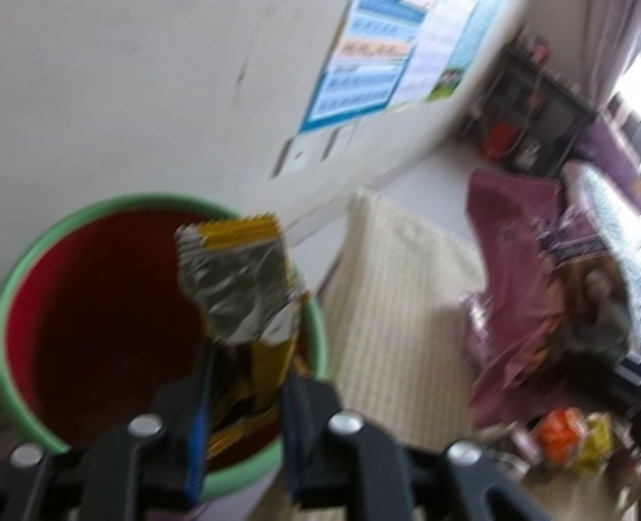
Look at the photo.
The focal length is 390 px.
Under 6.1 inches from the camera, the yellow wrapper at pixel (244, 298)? yes
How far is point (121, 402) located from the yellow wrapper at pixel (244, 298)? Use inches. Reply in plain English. My estimate is 14.5 inches.
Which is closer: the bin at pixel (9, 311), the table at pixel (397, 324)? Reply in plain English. The bin, by the look of it.
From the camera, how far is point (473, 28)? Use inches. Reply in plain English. 45.5 inches from the camera.
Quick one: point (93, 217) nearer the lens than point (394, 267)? yes
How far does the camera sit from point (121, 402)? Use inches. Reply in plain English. 14.6 inches, roughly.
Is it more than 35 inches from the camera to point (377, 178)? yes
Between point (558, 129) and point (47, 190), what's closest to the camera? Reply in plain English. Point (47, 190) is nearer the lens.
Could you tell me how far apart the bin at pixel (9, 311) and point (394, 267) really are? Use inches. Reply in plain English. About 14.6 inches, straight-line.
